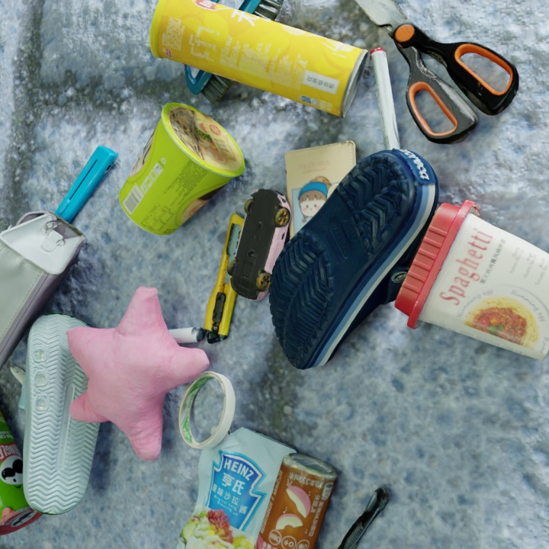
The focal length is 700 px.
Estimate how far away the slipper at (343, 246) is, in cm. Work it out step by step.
Edge pixels: (433, 169), (280, 345)
Actual size across the view ≈ 22.1 cm
Apparent size = sqrt((433 - 280)^2 + (345 - 169)^2) = 233 px
Depth = focal length * actual size / apparent size = 700 * 22.1 / 233 = 66.4 cm
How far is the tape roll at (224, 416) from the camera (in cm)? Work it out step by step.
Edge pixels: (207, 371), (207, 449)
Actual size across the view ≈ 8.7 cm
Apparent size = 449 - 371 = 78 px
Depth = focal length * actual size / apparent size = 700 * 8.7 / 78 = 78.1 cm
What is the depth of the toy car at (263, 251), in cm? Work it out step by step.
Edge pixels: (274, 190), (247, 298)
Actual size across the view ≈ 12.1 cm
Apparent size = sqrt((274 - 247)^2 + (298 - 190)^2) = 111 px
Depth = focal length * actual size / apparent size = 700 * 12.1 / 111 = 76.3 cm
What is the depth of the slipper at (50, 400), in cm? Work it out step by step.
Edge pixels: (52, 313), (65, 513)
Actual size across the view ≈ 25.1 cm
Apparent size = sqrt((65 - 52)^2 + (513 - 313)^2) = 200 px
Depth = focal length * actual size / apparent size = 700 * 25.1 / 200 = 87.8 cm
